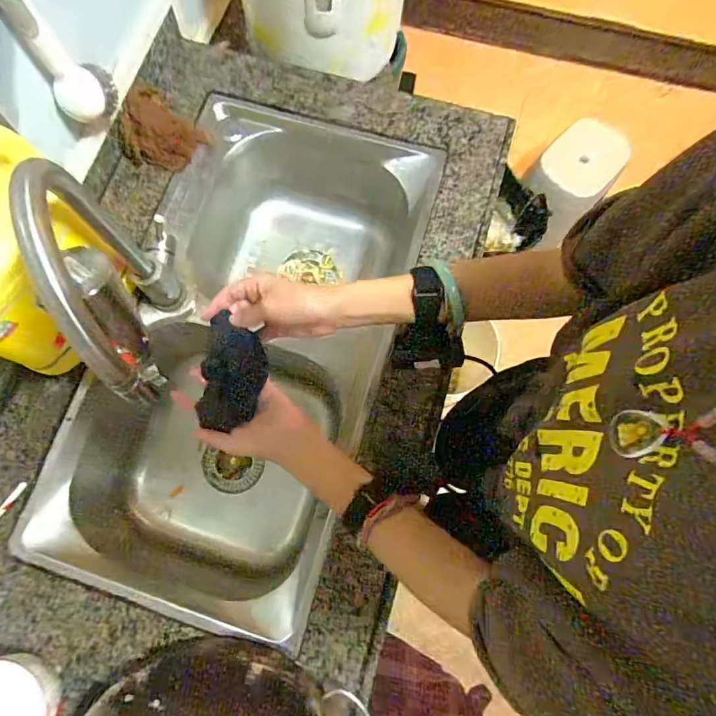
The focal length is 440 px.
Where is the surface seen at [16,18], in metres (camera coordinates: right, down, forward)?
(-0.361, -0.356, 0.450)

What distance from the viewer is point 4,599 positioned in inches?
20.03

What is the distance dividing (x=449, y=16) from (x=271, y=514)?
248.6 centimetres

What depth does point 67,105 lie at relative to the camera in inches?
21.37

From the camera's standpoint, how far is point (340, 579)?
540mm

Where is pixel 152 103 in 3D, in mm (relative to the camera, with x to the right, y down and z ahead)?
(-327, -399, 688)

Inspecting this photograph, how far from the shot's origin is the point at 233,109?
748mm

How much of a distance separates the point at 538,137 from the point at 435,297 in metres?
2.19

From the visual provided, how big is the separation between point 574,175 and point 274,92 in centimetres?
118.8

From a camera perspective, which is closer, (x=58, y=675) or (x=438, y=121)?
(x=58, y=675)

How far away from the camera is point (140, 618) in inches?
20.13

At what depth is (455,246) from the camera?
2.236 ft

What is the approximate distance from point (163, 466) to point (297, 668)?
40.9 centimetres

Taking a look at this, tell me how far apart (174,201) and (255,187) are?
150 mm

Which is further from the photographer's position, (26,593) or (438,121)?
(438,121)

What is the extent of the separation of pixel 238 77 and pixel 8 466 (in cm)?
70.8

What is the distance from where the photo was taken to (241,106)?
2.467 ft

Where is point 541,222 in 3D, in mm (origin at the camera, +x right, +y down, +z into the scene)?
(560, -417, 1458)

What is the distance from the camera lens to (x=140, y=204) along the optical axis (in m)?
0.67

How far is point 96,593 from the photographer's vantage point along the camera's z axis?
20.26 inches

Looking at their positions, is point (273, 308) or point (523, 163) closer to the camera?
point (273, 308)

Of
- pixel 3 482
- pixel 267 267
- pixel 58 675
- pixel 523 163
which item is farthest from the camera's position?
pixel 523 163

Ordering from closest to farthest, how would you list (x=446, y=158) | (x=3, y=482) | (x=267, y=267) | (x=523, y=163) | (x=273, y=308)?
(x=273, y=308) < (x=3, y=482) < (x=446, y=158) < (x=267, y=267) < (x=523, y=163)
